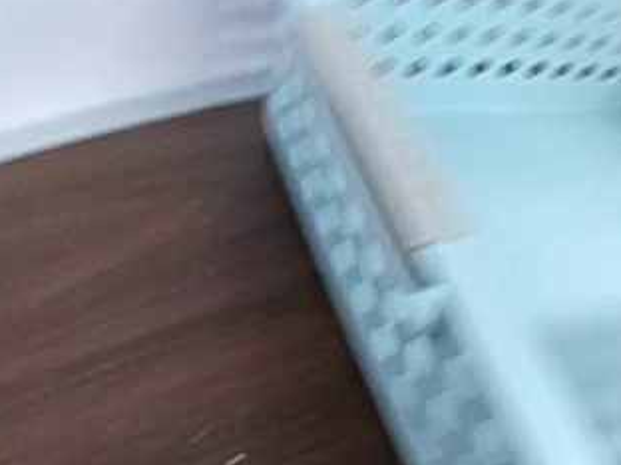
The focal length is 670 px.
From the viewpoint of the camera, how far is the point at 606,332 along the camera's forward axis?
0.211 metres

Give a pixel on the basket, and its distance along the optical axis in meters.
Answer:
(508,428), 0.091 meters

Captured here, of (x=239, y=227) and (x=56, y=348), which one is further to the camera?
(x=239, y=227)

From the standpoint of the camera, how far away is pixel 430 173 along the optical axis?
4.79 inches

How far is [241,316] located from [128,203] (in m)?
0.062

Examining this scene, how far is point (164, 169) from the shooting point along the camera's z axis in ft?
0.795

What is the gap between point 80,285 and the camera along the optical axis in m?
0.201

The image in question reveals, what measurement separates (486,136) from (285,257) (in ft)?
0.360

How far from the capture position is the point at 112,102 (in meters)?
0.276

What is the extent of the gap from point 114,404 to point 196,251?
0.197ft

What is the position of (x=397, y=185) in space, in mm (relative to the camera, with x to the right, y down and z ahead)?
(15, -8, 118)

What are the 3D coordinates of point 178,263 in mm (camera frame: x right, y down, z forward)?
(-42, 9, 212)

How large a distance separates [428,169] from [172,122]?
0.162 meters

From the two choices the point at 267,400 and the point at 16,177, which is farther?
the point at 16,177

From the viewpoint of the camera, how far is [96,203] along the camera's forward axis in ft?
0.742

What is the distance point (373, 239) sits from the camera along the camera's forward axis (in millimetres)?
135

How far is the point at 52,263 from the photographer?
20.6cm

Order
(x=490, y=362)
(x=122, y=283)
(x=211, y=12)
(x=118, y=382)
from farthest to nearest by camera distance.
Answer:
(x=211, y=12), (x=122, y=283), (x=118, y=382), (x=490, y=362)
